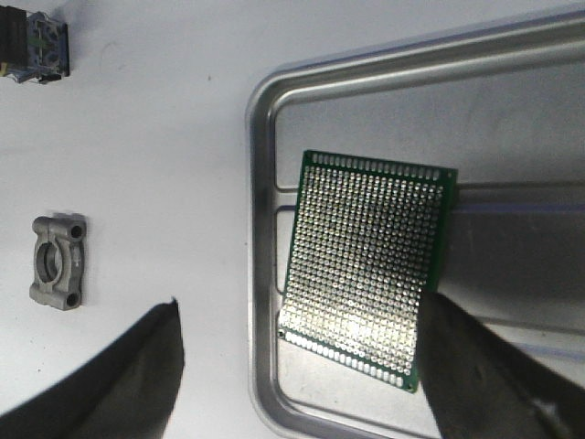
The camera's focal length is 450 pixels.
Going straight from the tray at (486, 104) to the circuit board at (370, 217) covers 5.4 centimetres.
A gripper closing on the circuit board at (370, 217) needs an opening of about 6.0 centimetres.
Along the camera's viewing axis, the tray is 14.7 centimetres out.
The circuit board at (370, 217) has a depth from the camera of 16.8 centimetres.
